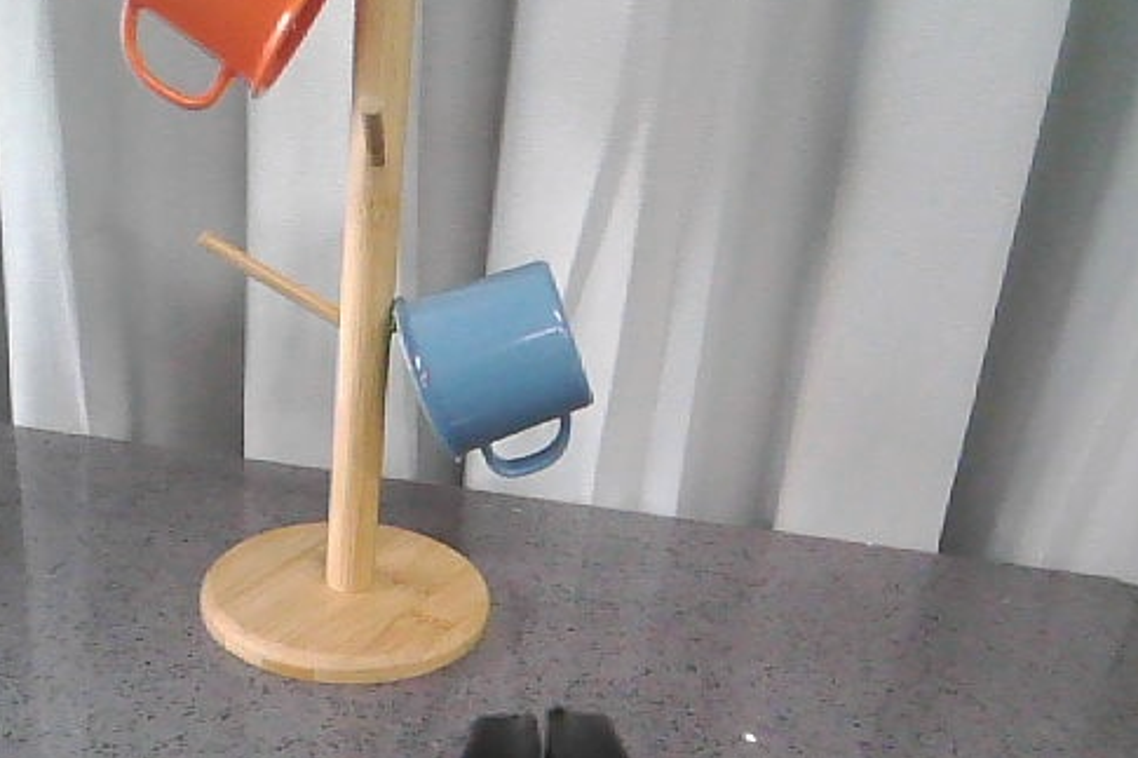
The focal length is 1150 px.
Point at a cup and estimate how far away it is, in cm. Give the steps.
Position in the image: (489, 346)
Edge pixels: (421, 401), (576, 349)
Span in pixels = √((576 - 421)² + (401 - 349)²) = 163 px
Actual span ≈ 6.7 cm
Distance from the camera = focal length · actual span / span in pixels = 1150 · 6.7 / 163 = 47.3 cm
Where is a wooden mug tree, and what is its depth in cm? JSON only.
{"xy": [348, 599], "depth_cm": 52.5}
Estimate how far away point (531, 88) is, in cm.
58.4
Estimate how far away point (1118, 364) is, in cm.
61.6
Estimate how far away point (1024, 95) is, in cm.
55.5
